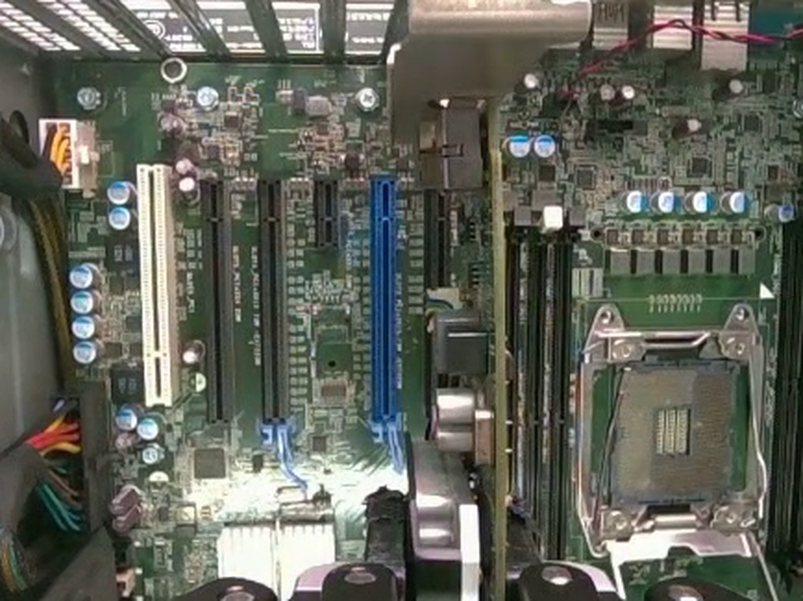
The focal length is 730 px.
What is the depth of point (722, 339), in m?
0.286
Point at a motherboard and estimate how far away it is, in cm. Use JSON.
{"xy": [319, 172], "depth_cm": 27.0}
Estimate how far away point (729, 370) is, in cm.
28.8
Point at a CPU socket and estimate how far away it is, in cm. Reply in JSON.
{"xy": [678, 424], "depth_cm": 29.1}
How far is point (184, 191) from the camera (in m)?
0.257
